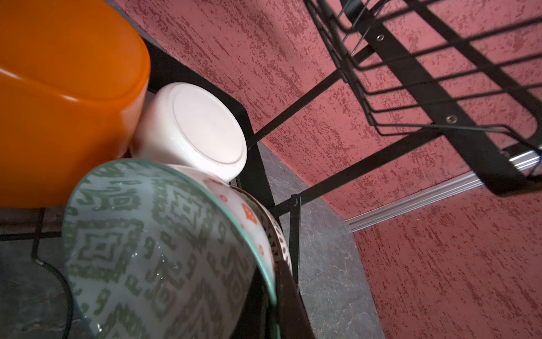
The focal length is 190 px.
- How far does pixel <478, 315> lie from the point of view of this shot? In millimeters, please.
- 440 mm.
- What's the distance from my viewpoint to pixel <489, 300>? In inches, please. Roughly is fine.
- 17 in.
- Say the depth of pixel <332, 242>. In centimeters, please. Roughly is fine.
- 49 cm.
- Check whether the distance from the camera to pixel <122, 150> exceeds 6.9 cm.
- Yes.
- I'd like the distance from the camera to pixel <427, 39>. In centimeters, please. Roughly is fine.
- 32 cm.
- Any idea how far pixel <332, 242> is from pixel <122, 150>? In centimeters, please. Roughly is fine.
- 49 cm.
